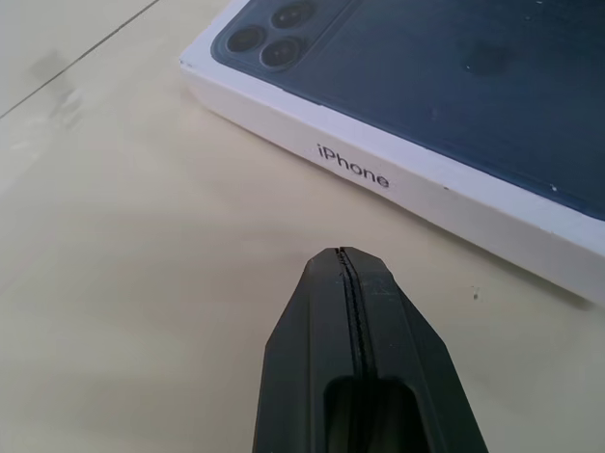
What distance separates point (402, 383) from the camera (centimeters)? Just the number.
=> 5.6
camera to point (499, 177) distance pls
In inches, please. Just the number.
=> 3.5
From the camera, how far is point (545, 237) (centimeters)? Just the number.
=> 8.4
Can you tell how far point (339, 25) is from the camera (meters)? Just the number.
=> 0.121
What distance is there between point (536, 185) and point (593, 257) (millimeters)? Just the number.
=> 19
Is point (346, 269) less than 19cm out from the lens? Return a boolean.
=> True
